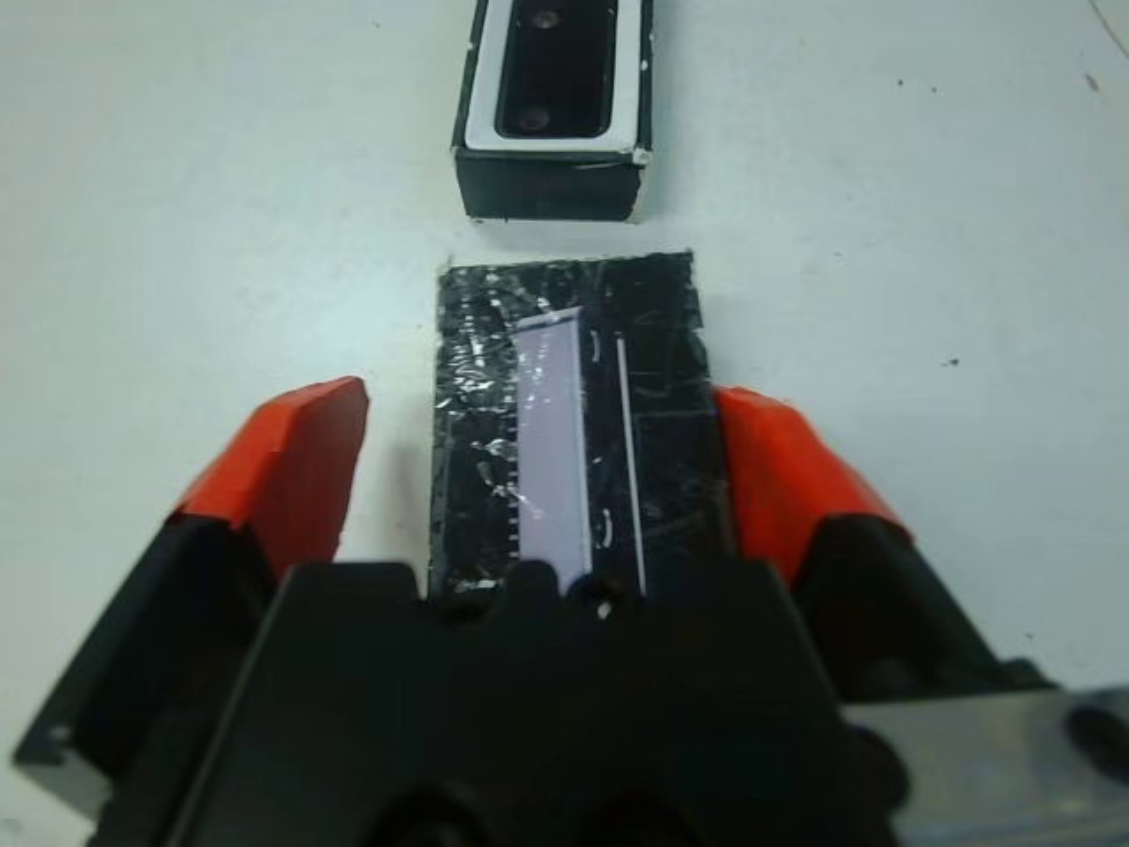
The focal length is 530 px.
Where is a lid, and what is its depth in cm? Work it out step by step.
Location: (575, 424)
Edge pixels: (434, 421), (715, 421)
Size in pixels = 715 - 434 = 281 px
Physical size: about 5.7 cm
Distance from the camera = focal length * physical size / size in pixels = 530 * 5.7 / 281 = 10.8 cm
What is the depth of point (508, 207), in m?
0.156
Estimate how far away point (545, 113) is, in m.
0.143
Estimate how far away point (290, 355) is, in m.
0.159
